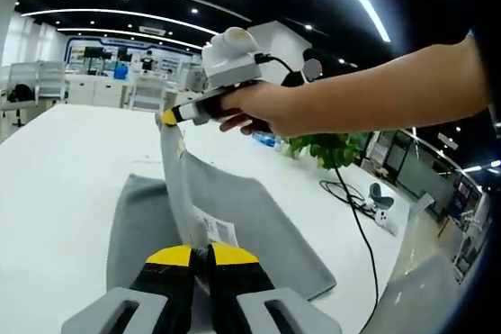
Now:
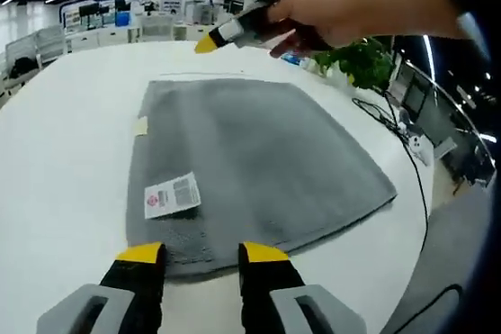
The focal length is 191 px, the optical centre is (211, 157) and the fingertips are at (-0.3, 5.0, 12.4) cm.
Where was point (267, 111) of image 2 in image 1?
[226, 210]
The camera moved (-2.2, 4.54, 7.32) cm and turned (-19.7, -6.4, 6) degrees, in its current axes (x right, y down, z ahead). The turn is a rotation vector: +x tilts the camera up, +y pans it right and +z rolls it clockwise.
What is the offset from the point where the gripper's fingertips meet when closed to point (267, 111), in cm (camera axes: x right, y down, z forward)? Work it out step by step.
Same point in image 1: (226, 210)
Lens distortion: too large to triangulate
Depth ~ 32.8 cm
Right of the camera ~ 10.2 cm
Down from the camera ~ -8.4 cm
From the fingertips = (right, down, depth) - fingertips = (10.2, -8.4, 32.8) - (-0.3, 5.0, 12.4) = (10.5, -13.4, 20.4) cm
If I closed now, would that point be between the fingertips? no
